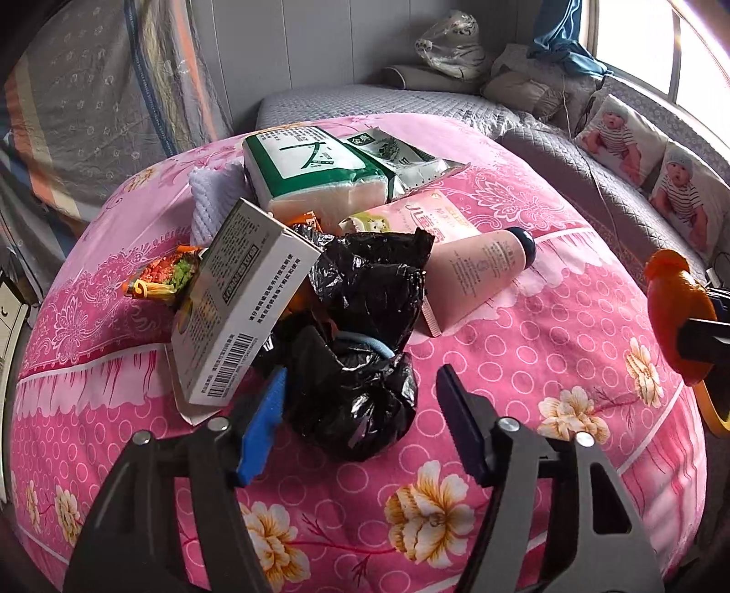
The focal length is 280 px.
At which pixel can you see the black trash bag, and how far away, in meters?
(356, 414), 0.093 meters

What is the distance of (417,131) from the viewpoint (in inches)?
14.04

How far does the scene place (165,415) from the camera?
4.79 inches

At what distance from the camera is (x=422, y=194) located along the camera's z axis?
8.18 inches

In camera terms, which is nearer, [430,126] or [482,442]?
[482,442]

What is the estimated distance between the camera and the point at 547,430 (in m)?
0.11

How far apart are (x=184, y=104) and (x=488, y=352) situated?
136.6cm

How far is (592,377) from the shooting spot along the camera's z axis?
0.408 ft

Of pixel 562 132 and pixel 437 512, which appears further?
pixel 562 132

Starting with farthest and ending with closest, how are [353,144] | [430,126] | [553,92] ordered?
[553,92] > [430,126] > [353,144]

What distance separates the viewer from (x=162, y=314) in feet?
0.56

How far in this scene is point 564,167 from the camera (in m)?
0.69

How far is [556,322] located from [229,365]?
196 mm

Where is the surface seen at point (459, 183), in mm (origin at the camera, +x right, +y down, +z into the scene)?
(97, -116, 260)

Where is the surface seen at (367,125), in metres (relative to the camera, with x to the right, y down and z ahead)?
(0.004, -0.266, 0.379)

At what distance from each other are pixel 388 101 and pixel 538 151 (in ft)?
2.18

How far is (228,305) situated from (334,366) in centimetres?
5.2

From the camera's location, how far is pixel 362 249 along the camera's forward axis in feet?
0.52
